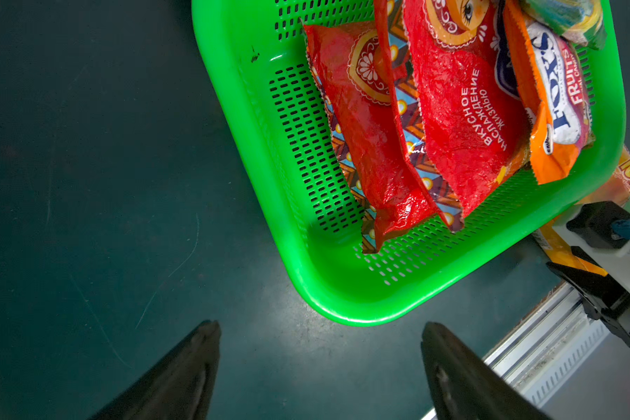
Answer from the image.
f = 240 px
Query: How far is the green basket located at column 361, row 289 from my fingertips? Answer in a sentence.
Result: Right now, the green basket is 10 centimetres from the gripper tips.
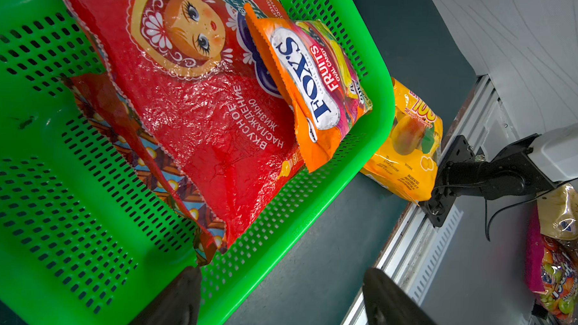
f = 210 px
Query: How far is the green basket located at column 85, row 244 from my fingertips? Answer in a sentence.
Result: Right now, the green basket is 19 centimetres from the gripper tips.
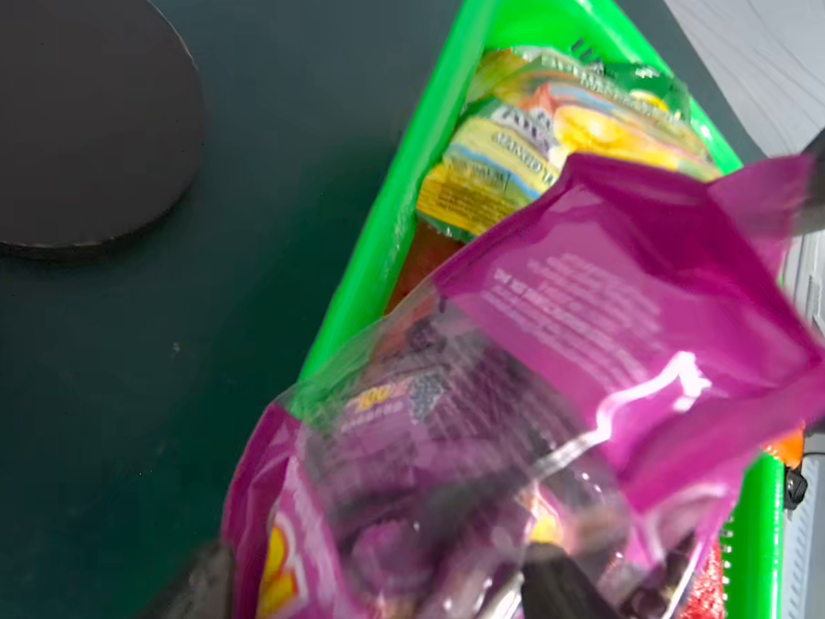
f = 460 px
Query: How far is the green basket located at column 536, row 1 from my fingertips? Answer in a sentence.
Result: Right now, the green basket is 25 centimetres from the gripper tips.
